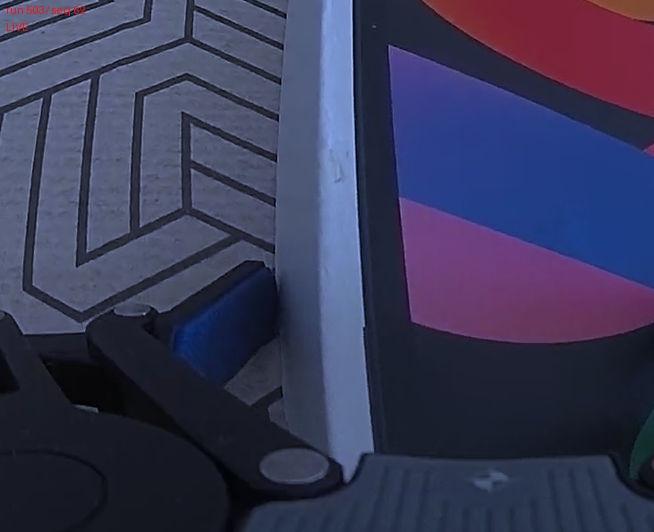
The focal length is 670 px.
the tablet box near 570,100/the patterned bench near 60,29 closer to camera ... The tablet box
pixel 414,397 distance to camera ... 11.7 cm
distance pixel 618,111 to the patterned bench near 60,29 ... 16.7 cm
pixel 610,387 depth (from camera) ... 12.4 cm
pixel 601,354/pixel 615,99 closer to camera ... Pixel 601,354
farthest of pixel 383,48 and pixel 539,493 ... Pixel 383,48
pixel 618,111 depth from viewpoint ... 15.8 cm
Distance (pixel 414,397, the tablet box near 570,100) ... 8.9 cm
